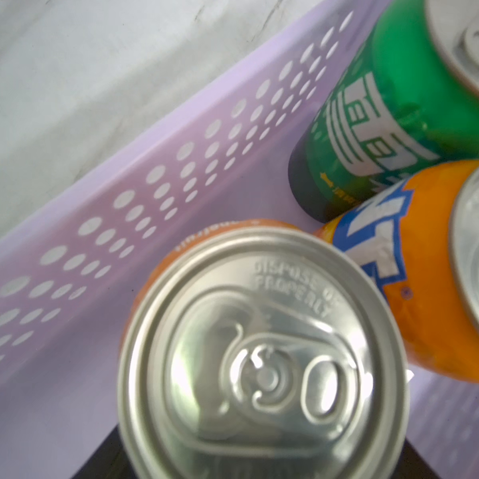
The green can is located 11.3 cm from the end effector's fingertips.
